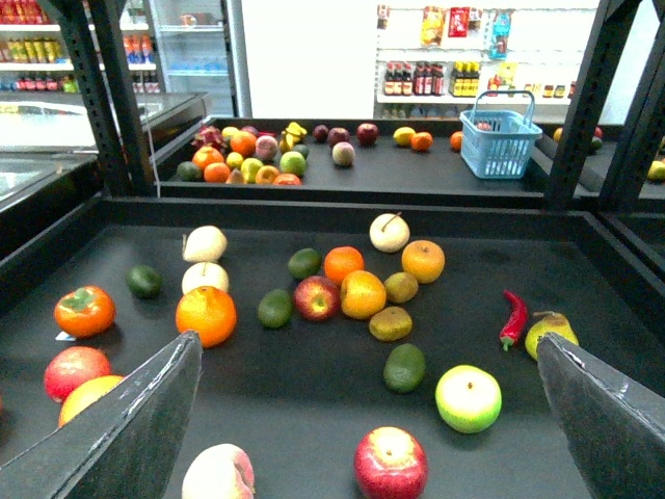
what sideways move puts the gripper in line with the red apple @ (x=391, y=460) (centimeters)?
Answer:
right by 5.6 centimeters
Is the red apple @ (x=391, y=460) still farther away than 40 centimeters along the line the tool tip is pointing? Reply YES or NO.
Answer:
NO
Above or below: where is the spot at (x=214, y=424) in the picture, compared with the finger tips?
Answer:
below
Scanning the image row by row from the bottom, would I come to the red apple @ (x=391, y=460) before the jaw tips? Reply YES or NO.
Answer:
YES
